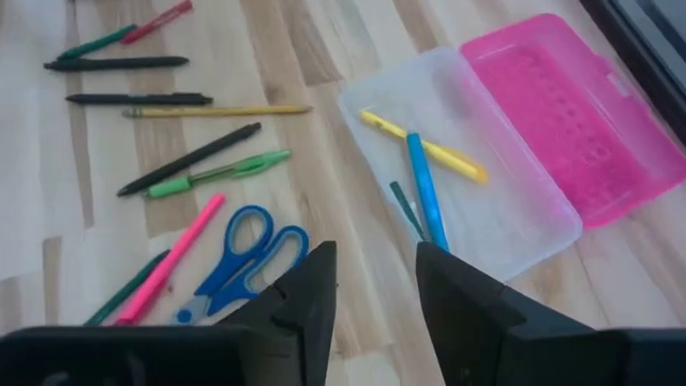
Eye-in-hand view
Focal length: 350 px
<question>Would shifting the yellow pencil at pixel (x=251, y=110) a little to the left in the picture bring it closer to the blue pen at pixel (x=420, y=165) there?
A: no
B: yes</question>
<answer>A</answer>
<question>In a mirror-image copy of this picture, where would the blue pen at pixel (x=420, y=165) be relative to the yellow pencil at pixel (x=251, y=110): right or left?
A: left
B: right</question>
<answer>A</answer>
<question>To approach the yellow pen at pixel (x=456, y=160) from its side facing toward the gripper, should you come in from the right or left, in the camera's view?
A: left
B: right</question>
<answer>A</answer>
